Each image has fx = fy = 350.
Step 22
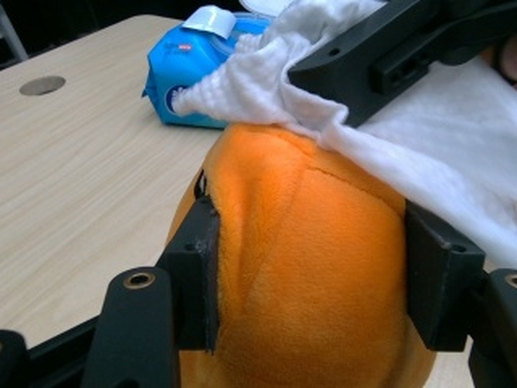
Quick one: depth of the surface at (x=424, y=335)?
approximately 0.076 metres
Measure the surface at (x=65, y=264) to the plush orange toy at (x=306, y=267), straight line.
approximately 0.213 metres
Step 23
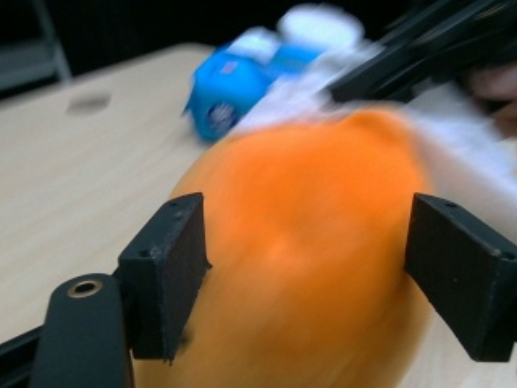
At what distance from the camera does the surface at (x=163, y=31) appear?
approximately 1.352 metres
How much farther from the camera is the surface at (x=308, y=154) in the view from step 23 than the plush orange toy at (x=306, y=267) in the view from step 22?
0.046 metres
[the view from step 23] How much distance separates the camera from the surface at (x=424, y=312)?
approximately 0.105 metres
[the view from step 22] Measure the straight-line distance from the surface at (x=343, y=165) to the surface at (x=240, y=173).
approximately 0.025 metres
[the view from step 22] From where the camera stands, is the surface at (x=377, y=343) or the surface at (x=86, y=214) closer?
the surface at (x=377, y=343)
